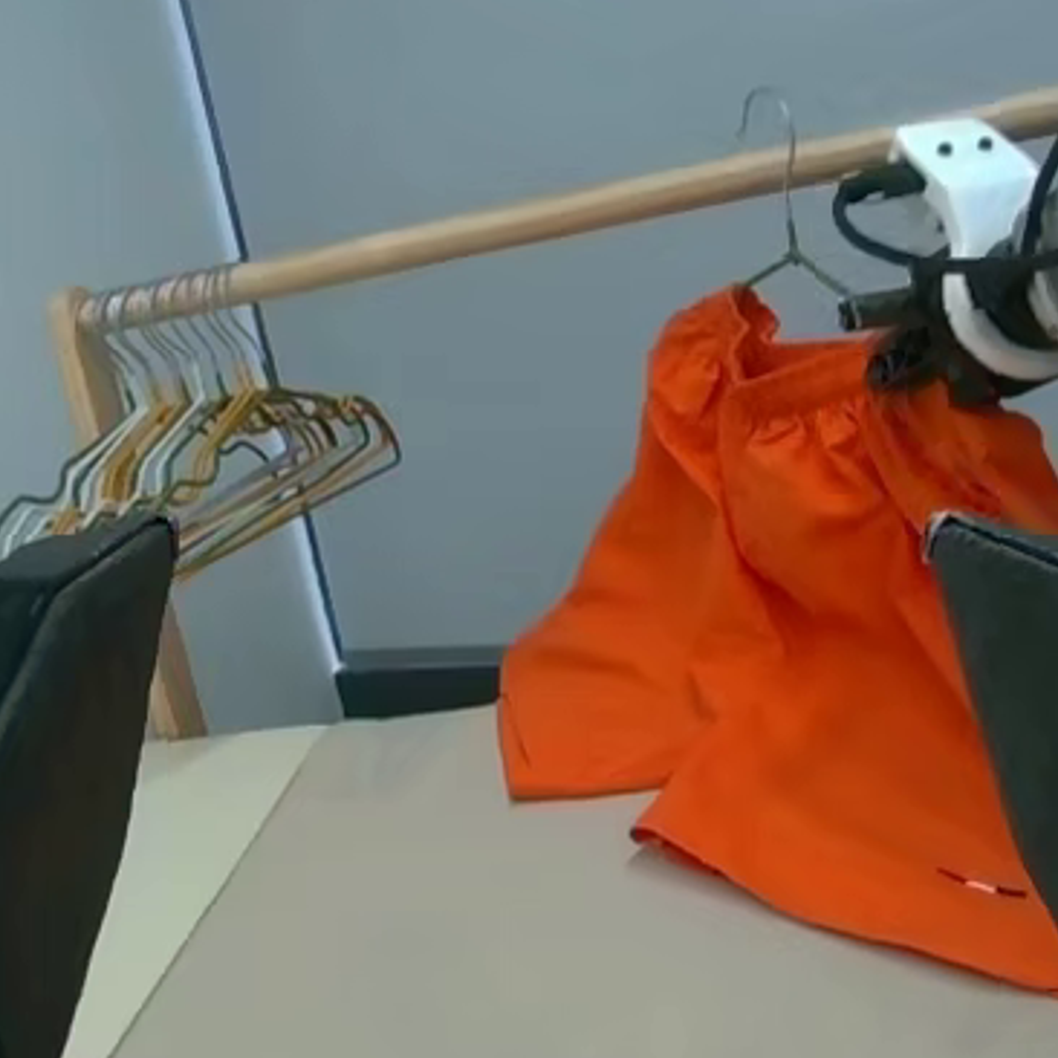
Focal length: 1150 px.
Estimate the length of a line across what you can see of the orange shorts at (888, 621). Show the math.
Real size ≈ 22.0 cm
Endpoints: (768, 901), (978, 413)
Size in pixels = sqrt((978 - 768)^2 + (901 - 413)^2) = 531 px
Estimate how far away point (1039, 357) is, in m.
0.423
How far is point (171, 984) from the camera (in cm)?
50.4
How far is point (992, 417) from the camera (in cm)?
47.2
